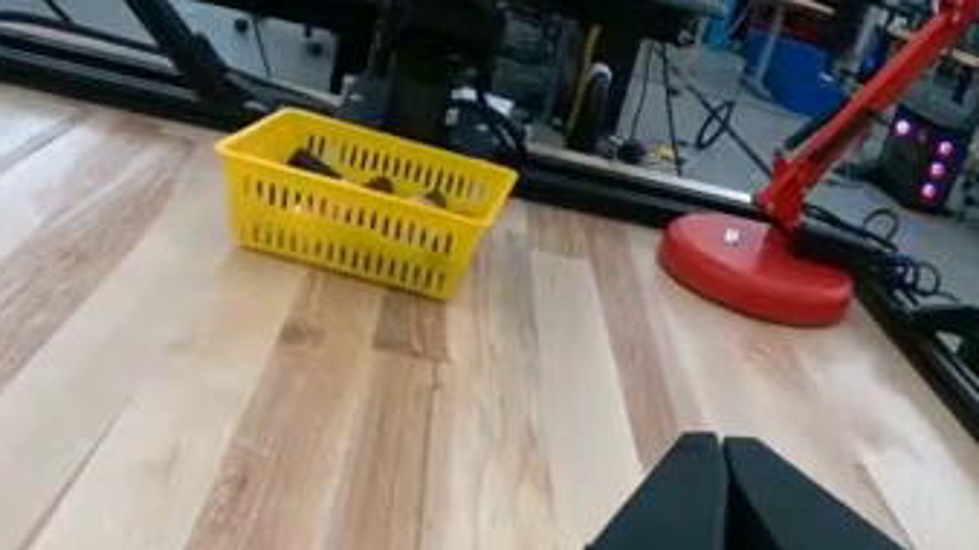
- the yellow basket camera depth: 520 millimeters.
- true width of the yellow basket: 145 millimeters.
